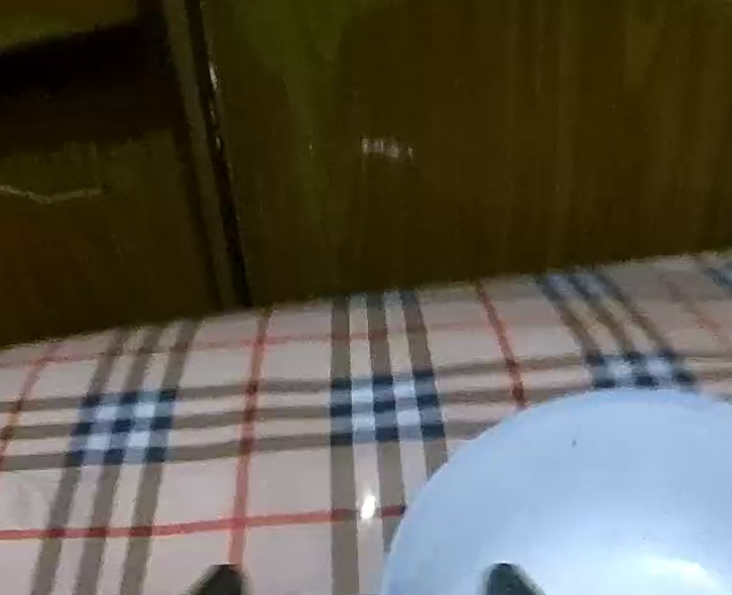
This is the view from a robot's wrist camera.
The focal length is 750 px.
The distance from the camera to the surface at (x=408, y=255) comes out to 19.5 inches.
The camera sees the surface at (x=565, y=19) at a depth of 16.2 inches.
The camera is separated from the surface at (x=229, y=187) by 18.8 inches.
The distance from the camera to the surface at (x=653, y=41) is 16.4 inches.
